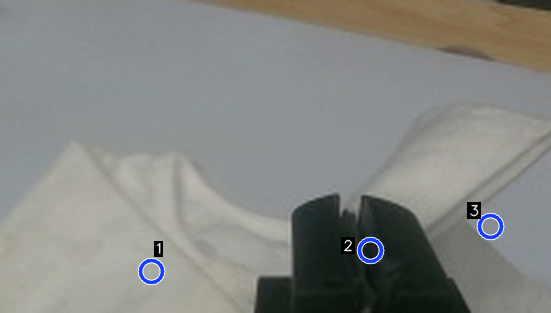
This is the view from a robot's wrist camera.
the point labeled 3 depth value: 10.3 in.
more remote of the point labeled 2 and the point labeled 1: The point labeled 1.
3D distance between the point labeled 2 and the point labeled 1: 7.4 in.
